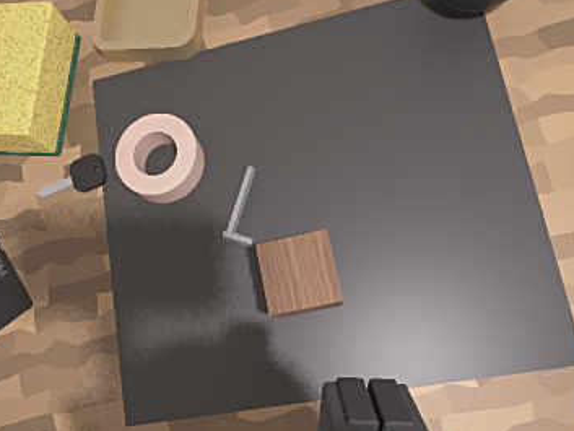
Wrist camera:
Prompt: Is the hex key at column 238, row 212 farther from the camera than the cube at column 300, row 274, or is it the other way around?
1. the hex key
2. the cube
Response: 1. the hex key

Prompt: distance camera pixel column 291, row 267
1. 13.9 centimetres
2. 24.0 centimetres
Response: 2. 24.0 centimetres

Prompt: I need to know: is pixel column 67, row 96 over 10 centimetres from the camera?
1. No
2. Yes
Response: 2. Yes

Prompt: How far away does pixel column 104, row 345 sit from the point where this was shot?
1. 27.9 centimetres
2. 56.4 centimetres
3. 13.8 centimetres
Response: 1. 27.9 centimetres

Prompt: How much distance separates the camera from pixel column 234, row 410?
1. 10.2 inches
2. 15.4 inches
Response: 1. 10.2 inches

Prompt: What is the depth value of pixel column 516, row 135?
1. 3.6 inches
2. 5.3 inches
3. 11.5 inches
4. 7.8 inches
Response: 3. 11.5 inches

